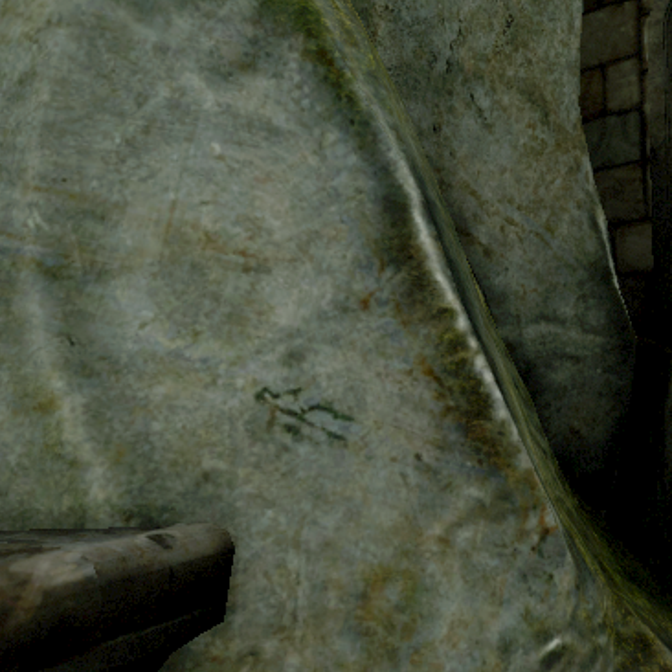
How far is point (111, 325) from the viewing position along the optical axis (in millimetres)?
1177

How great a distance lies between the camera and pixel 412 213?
4.18 ft

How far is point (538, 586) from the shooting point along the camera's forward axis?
113 centimetres

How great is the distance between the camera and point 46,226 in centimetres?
124

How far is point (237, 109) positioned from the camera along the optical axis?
1.30 metres

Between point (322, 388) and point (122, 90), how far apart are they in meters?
0.71

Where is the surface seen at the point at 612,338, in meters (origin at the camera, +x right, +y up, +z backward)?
(1.13, -0.01, -2.30)

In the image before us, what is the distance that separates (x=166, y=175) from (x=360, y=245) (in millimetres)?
396

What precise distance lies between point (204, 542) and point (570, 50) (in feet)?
7.09

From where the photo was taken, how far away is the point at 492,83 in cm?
214

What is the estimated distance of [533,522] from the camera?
1.16 metres

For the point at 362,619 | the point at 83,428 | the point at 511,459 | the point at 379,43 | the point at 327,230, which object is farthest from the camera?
the point at 379,43

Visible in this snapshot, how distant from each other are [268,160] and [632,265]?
99.9 inches

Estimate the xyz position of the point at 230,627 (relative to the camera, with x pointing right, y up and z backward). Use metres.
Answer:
(-0.18, -0.51, -1.00)

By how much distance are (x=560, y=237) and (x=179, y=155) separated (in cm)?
152

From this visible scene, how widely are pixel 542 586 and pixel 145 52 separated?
135cm

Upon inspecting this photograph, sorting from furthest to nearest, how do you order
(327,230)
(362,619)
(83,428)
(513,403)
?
(513,403) → (327,230) → (83,428) → (362,619)

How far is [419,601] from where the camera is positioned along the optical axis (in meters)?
1.06

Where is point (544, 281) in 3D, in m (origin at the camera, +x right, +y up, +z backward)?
(0.81, 0.20, -2.23)

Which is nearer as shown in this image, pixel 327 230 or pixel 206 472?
pixel 206 472

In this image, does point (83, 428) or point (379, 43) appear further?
point (379, 43)
